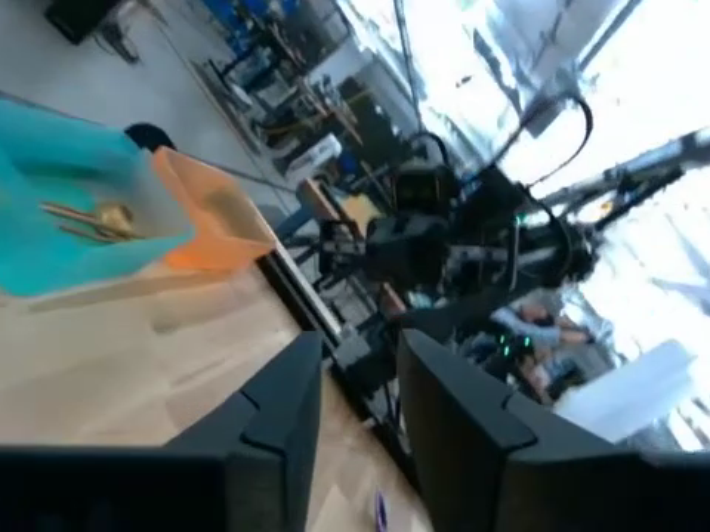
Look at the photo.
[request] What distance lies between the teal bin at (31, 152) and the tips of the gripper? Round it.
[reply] about 40 centimetres
